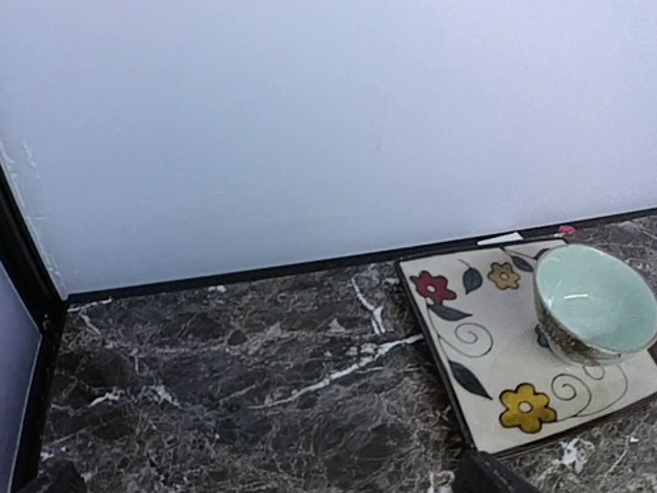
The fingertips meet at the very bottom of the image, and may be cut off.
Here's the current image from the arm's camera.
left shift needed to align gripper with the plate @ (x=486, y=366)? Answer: Nope
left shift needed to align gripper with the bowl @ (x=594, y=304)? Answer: Nope
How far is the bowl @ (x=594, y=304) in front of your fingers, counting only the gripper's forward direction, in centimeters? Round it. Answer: Roughly 20 cm ahead of the tips.
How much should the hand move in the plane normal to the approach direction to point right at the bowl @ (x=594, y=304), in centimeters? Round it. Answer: The alignment correction needed for the bowl @ (x=594, y=304) in the gripper's frame is 28 cm right and 8 cm down.
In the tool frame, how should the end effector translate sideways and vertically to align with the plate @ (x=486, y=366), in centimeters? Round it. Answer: The gripper should go 17 cm right and 13 cm down.
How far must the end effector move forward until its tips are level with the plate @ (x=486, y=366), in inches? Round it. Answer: Around 8 in forward.
